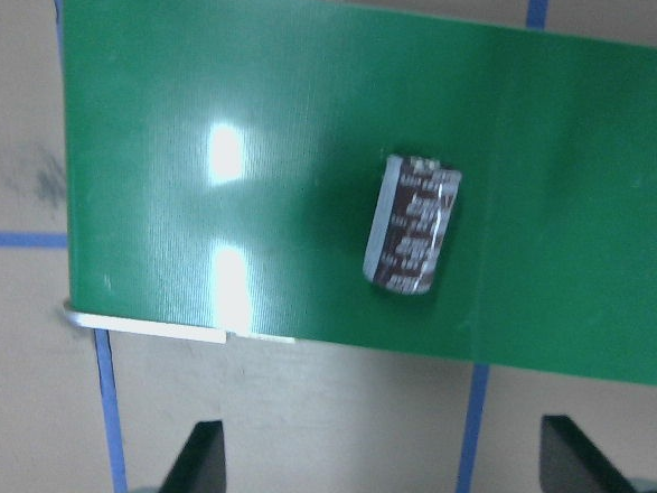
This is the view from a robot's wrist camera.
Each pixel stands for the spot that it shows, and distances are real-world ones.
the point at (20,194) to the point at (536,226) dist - 28 cm
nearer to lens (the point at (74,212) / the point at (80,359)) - the point at (74,212)
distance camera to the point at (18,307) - 33 cm
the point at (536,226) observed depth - 22 cm
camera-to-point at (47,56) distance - 28 cm
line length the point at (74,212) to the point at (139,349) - 13 cm
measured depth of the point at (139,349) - 34 cm
